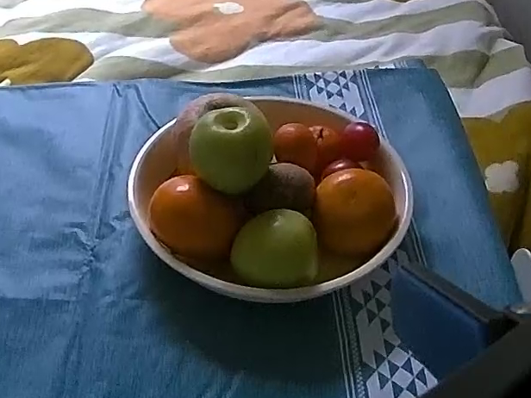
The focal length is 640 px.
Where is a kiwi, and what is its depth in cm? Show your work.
Position in the image: (278, 188)
Opposite edges: (253, 188), (315, 188)
Size in the image = 315 - 253 = 62 px
Physical size ~ 4.2 cm
Distance from the camera = focal length * physical size / size in the image = 640 * 4.2 / 62 = 43.4 cm
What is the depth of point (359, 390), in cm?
35.1
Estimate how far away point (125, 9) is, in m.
1.111
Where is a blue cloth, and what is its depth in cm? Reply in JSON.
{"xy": [33, 209], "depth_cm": 48.8}
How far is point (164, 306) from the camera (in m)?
0.409
